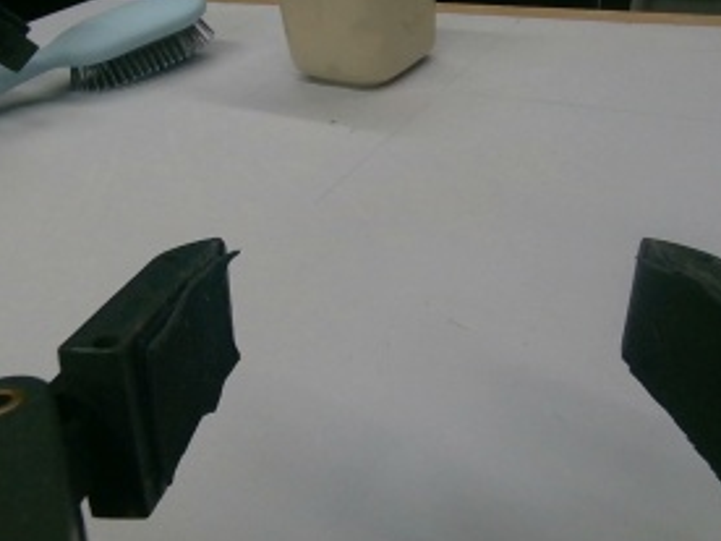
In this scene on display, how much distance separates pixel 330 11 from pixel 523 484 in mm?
282

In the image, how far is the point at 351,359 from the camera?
18.4 centimetres

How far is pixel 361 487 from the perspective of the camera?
14.9 cm

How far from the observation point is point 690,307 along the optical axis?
8.2 centimetres

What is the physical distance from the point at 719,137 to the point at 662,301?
221 mm

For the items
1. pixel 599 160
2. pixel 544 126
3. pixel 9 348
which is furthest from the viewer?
pixel 544 126

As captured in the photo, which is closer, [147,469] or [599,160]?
[147,469]

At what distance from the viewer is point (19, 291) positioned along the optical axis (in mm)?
236

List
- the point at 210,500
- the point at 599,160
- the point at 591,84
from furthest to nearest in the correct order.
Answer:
the point at 591,84 > the point at 599,160 > the point at 210,500

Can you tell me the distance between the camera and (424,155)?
0.281 metres

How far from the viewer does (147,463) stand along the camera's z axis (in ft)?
0.230

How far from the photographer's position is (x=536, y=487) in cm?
14.3

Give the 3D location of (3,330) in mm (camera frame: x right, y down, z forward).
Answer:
(-133, 22, 217)

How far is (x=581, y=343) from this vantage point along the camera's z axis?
176 mm

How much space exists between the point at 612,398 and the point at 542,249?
0.230 ft

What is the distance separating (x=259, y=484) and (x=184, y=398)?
0.085m

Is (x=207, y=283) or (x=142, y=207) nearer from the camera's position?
(x=207, y=283)

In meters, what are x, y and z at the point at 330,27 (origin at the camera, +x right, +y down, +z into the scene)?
(-0.018, -0.144, 0.335)

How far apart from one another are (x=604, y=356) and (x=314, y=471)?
0.305 ft

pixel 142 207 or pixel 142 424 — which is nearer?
pixel 142 424

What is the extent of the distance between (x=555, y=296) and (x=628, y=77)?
7.90 inches

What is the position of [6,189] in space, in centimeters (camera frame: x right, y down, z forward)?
(-18.8, -4.3, 30.8)

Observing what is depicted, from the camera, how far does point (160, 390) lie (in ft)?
0.233
